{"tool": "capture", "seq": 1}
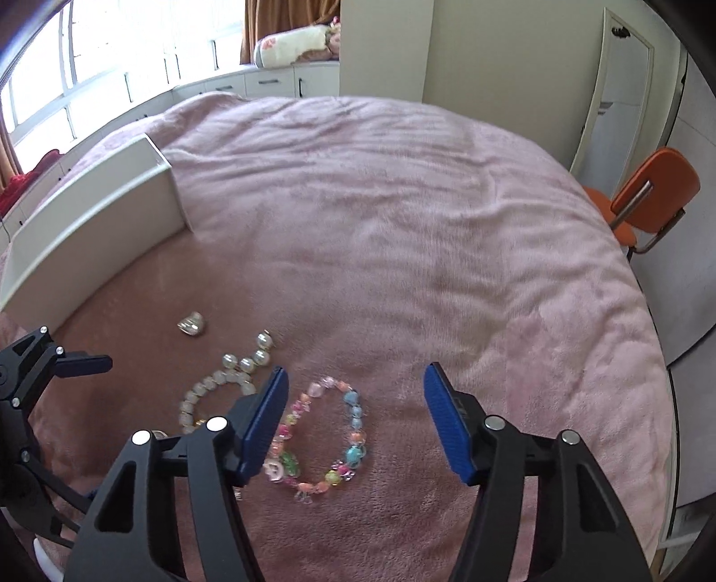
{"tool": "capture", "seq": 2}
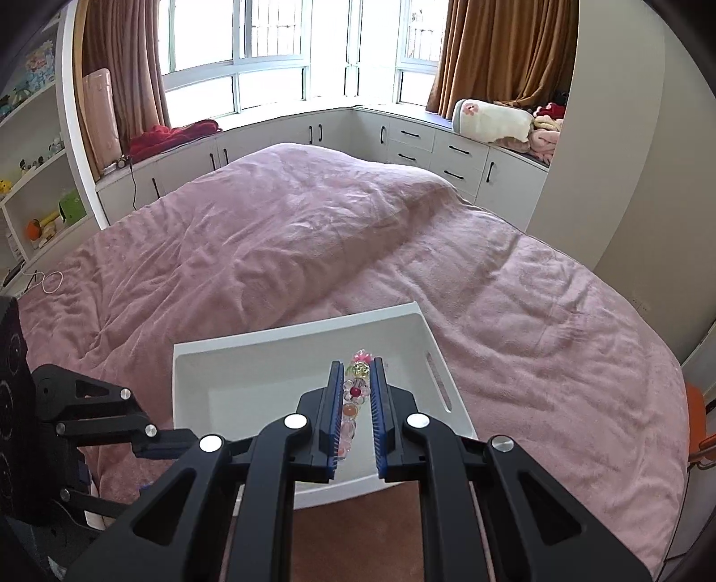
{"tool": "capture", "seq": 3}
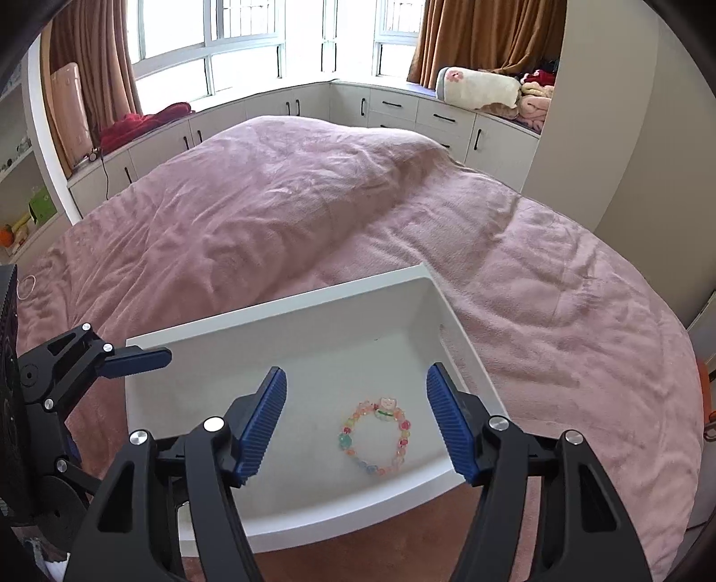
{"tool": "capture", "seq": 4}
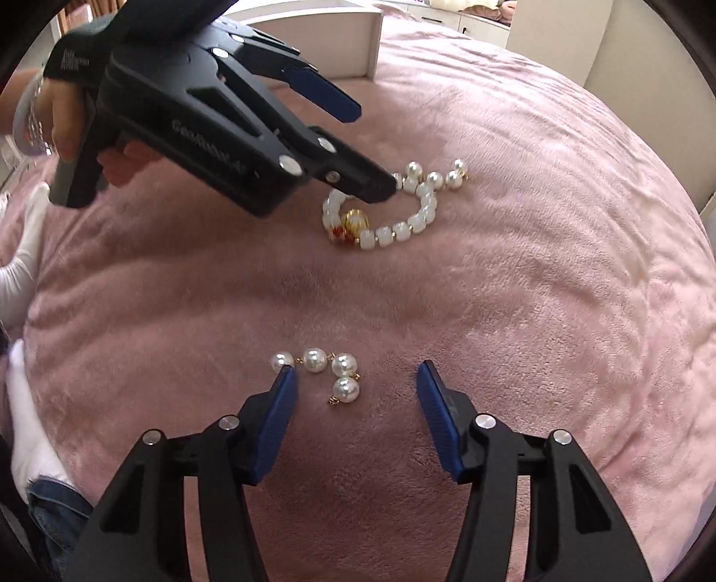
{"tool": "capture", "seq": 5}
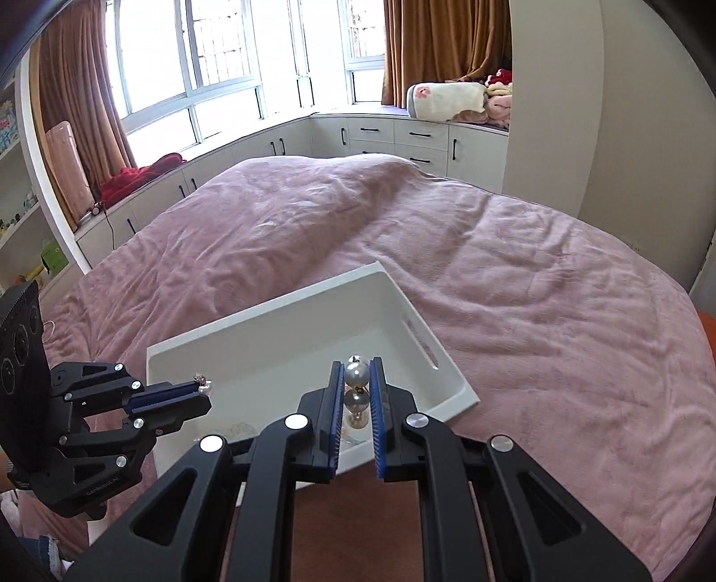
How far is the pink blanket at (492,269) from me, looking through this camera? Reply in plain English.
The z-distance from the camera to the pink blanket at (492,269) is 43.9 cm.
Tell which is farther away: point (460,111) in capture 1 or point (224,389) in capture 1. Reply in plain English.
Of point (460,111) in capture 1 and point (224,389) in capture 1, the one with the larger depth is point (460,111) in capture 1.
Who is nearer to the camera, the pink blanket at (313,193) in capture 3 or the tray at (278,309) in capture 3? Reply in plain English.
Of the pink blanket at (313,193) in capture 3 and the tray at (278,309) in capture 3, the lower depth value goes to the tray.
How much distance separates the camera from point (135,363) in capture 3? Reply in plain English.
Measured from the camera, point (135,363) in capture 3 is 13.4 cm away.
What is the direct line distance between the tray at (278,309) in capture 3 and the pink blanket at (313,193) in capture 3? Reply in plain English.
Taking depth into account, the tray at (278,309) in capture 3 and the pink blanket at (313,193) in capture 3 are 27.2 cm apart.
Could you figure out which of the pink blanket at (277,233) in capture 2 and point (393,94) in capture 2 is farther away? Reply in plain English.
Comparing the pink blanket at (277,233) in capture 2 with point (393,94) in capture 2, the object at greater depth is point (393,94) in capture 2.
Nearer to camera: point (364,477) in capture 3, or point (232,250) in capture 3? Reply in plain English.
Of point (232,250) in capture 3 and point (364,477) in capture 3, the one nearer the lens is point (364,477) in capture 3.
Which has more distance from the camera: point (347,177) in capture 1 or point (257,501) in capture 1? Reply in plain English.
Of point (257,501) in capture 1 and point (347,177) in capture 1, the one with the larger depth is point (347,177) in capture 1.
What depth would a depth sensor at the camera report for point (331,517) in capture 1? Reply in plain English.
The distance from the camera to point (331,517) in capture 1 is 13.4 cm.
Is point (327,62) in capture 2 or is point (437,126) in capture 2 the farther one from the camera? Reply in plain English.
Comparing how far point (327,62) in capture 2 and point (437,126) in capture 2 are from the camera, the farther is point (327,62) in capture 2.
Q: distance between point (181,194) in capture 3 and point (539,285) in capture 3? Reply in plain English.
In the real scene, point (181,194) in capture 3 and point (539,285) in capture 3 are separated by 78.5 cm, point to point.
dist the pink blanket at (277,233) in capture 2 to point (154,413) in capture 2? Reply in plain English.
The distance separating the pink blanket at (277,233) in capture 2 and point (154,413) in capture 2 is roughly 39.2 cm.
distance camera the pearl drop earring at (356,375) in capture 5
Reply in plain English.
The pearl drop earring at (356,375) in capture 5 sits 11.1 cm from the camera.
